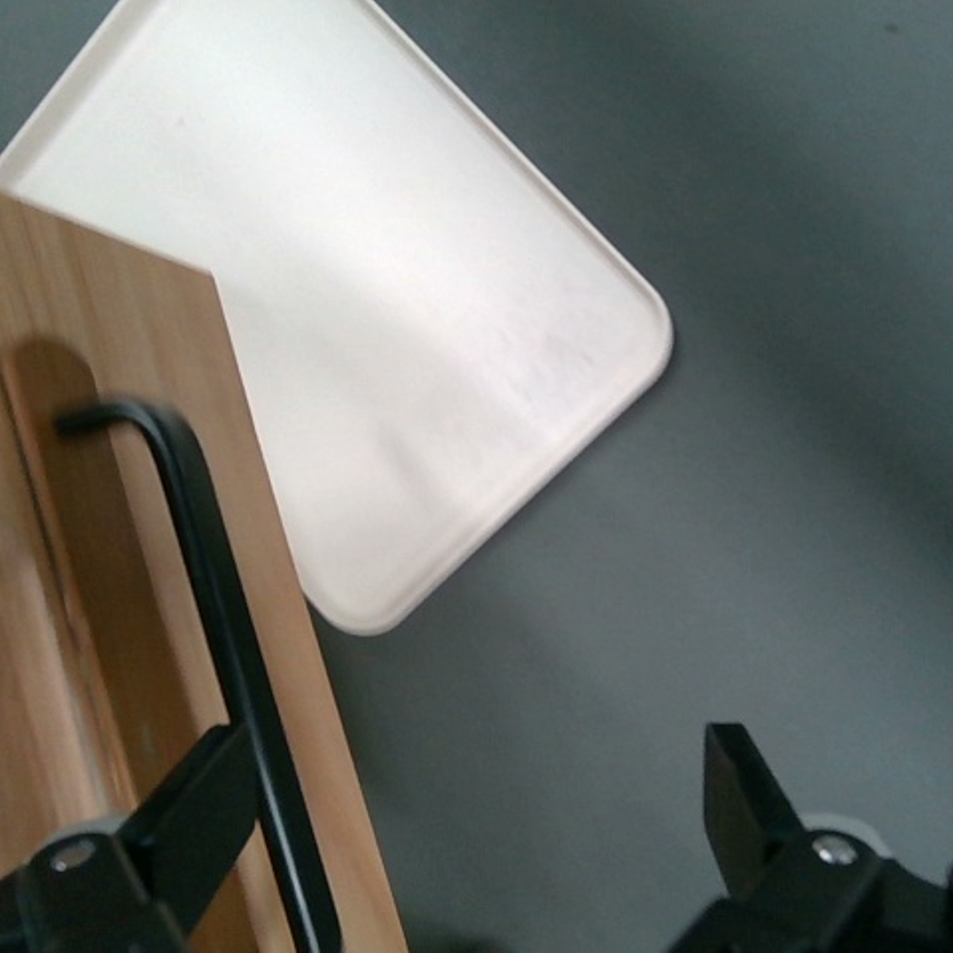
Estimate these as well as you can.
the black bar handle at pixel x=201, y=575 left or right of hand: Left.
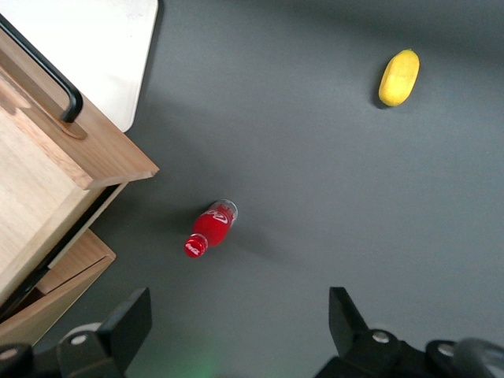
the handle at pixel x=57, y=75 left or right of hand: Left.
